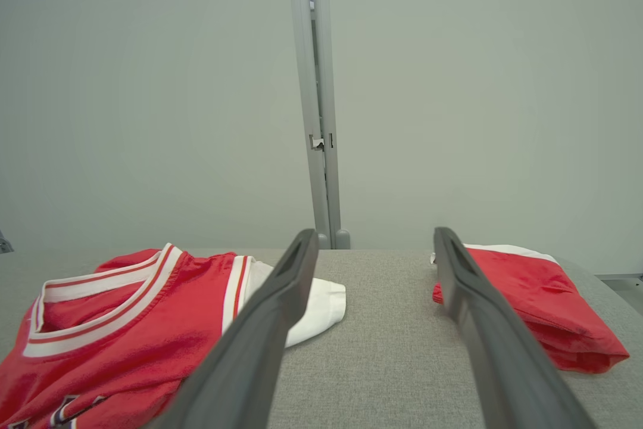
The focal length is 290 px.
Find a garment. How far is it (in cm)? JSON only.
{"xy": [523, 271], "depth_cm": 33.8}
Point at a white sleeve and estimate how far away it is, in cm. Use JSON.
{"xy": [327, 302], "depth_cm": 30.6}
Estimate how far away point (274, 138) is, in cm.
67.8
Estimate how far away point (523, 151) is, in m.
0.695
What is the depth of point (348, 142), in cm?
69.1
